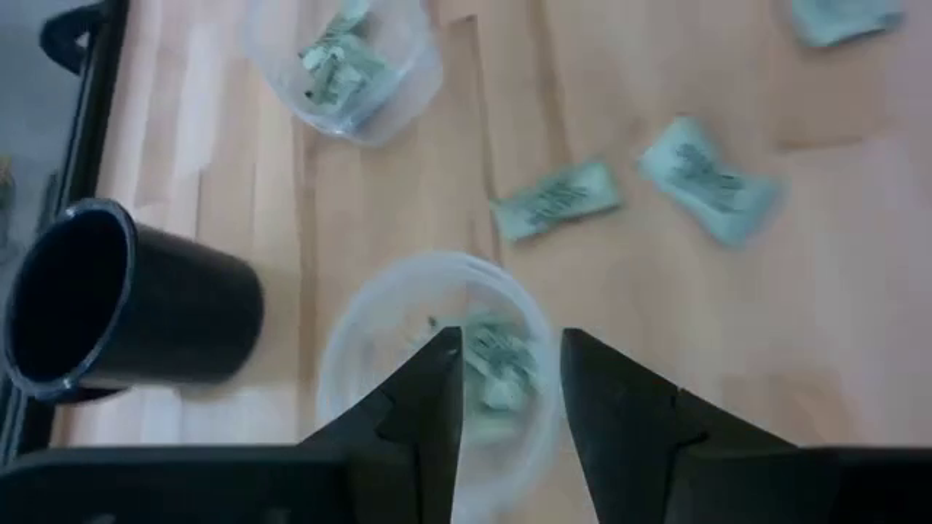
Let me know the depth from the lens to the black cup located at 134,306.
Roughly 22.0cm
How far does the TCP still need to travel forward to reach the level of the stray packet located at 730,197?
Roughly 10.8cm
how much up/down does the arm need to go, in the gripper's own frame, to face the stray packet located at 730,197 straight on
Up 1.3cm
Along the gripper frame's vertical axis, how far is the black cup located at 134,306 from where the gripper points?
Down 3.7cm
